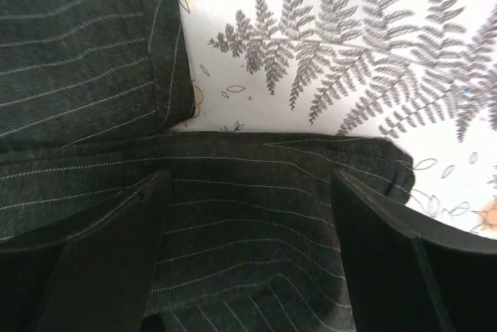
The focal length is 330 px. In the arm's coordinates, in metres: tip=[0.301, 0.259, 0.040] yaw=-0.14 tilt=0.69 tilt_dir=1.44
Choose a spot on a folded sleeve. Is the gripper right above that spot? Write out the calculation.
Folded sleeve: pixel (260, 216)
Spot straight below the gripper: (249, 174)
Gap right in the image ≈ 0.006 m
Gap up in the image ≈ -0.021 m
Image right, in the arm's axes = (cos(yaw), sin(yaw)) = (cos(-0.14), sin(-0.14)) = (0.990, -0.140)
Image up, in the arm's axes = (-sin(yaw), cos(yaw)) = (0.140, 0.990)
Move = gap right * image right + gap up * image up = 0.006 * (0.990, -0.140) + (-0.021) * (0.140, 0.990) = (0.003, -0.022) m
Goal = tip + move = (0.301, 0.259) + (0.003, -0.022) = (0.304, 0.237) m
Length of the move = sqrt(0.003^2 + (-0.022)^2) = 0.022 m
Lined up (within 0.02 m)? 0.022 >= 0.02, so no
